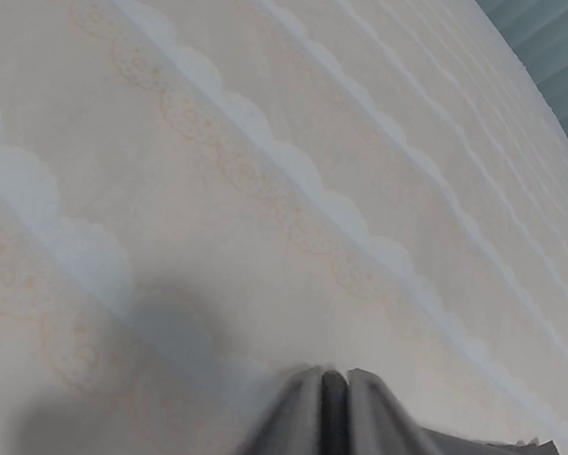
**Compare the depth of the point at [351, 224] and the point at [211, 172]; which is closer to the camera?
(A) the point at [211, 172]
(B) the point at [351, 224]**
(A) the point at [211, 172]

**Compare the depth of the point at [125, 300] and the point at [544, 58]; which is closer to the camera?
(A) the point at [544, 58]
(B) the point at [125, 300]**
(B) the point at [125, 300]

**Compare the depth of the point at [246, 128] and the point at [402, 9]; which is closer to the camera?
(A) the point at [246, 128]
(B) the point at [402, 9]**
(A) the point at [246, 128]

